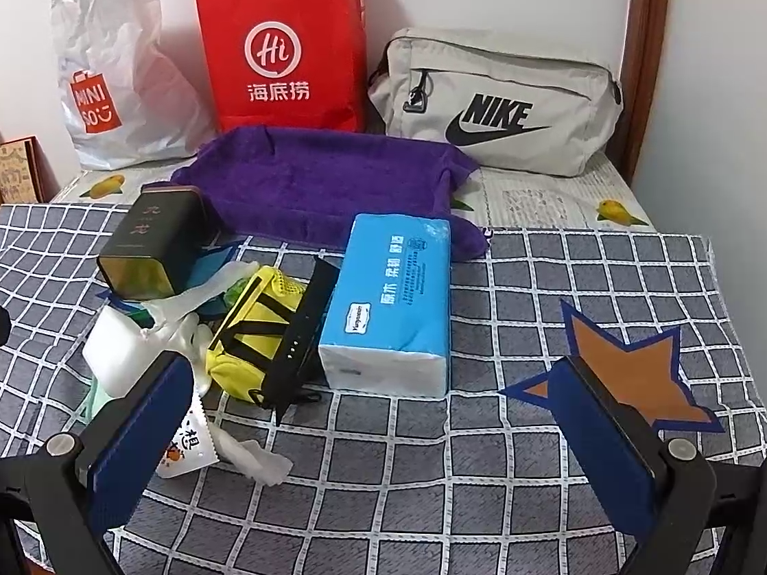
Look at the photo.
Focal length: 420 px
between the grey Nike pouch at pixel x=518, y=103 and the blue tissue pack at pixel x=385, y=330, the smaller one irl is the blue tissue pack.
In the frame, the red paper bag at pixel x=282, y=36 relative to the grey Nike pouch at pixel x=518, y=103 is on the left.
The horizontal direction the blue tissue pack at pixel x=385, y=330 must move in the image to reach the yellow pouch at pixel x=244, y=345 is left.
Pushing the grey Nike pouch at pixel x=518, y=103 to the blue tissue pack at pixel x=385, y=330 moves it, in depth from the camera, closer
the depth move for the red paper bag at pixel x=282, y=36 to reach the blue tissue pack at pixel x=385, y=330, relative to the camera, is closer
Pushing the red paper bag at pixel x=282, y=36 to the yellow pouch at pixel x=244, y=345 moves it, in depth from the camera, closer
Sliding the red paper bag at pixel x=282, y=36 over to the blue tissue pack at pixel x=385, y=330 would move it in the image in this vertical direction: down.
